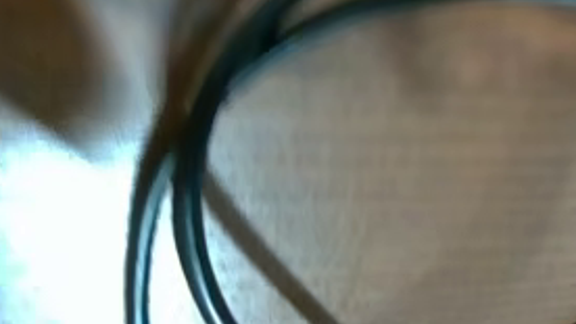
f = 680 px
If you measured straight from the spot at (186, 49) to the spot at (416, 42) with a ruler, what would you get? Answer in centimetres. Digits only.
4.2

what is distance between the spot at (412, 111) and the spot at (485, 67)
Answer in centimetres. Digits only.
1.7

checking depth order, the spot at (380, 176) or the spot at (186, 49) nearer the camera?
spot at (186, 49)

I'd like the distance from the camera to the spot at (414, 260). Answer in centimetres. Digits only.
15.1

Under 7.7 cm from the camera, the spot at (412, 111)? True or false?
false

